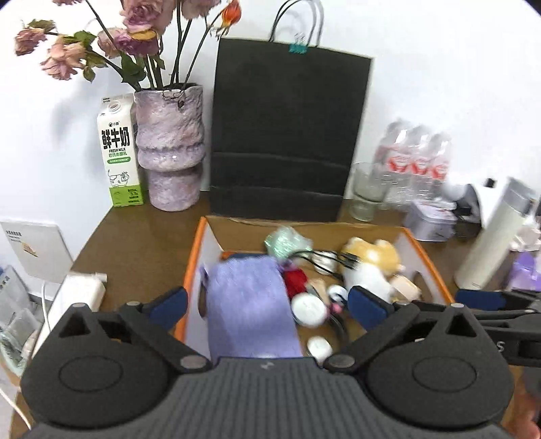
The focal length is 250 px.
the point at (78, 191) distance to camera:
0.548 meters
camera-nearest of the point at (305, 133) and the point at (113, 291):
the point at (113, 291)
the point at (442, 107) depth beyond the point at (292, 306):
0.166 meters
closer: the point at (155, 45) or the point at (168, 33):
the point at (155, 45)
